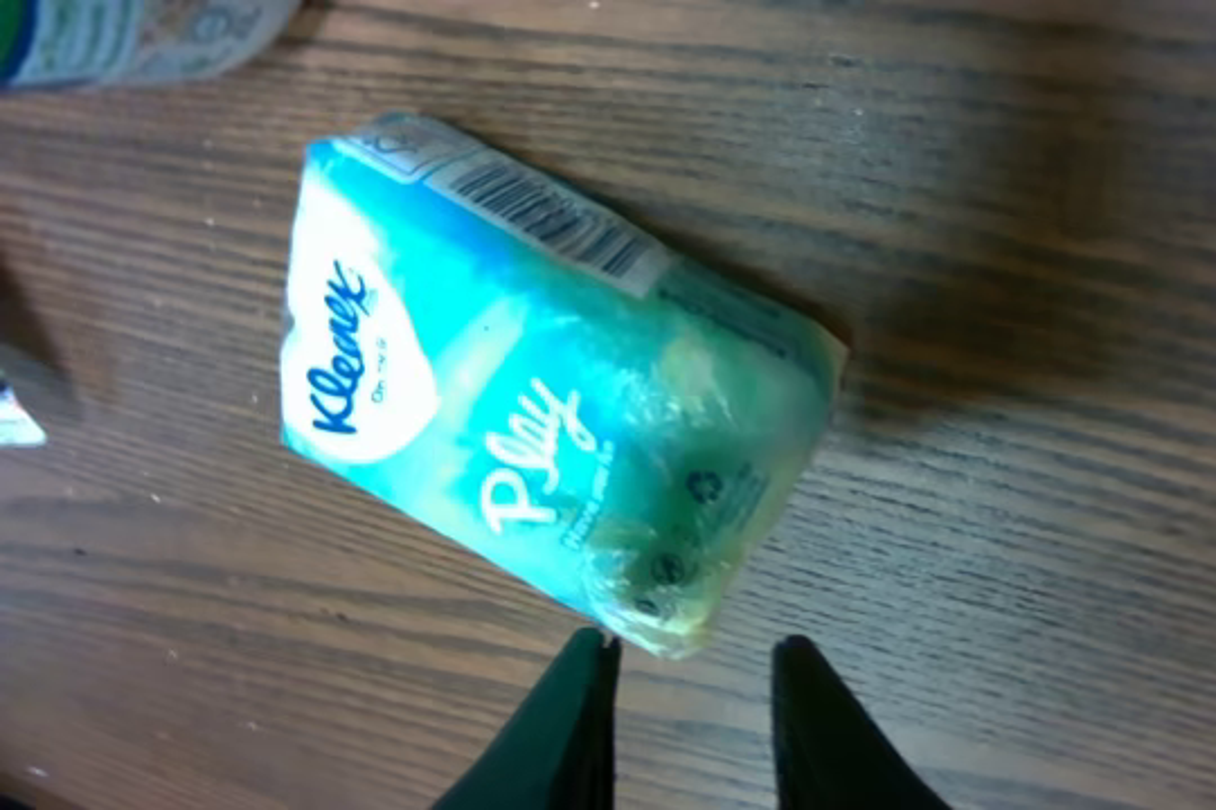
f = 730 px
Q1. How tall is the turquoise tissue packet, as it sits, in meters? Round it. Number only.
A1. 0.03

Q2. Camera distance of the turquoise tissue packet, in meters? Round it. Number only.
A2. 0.09

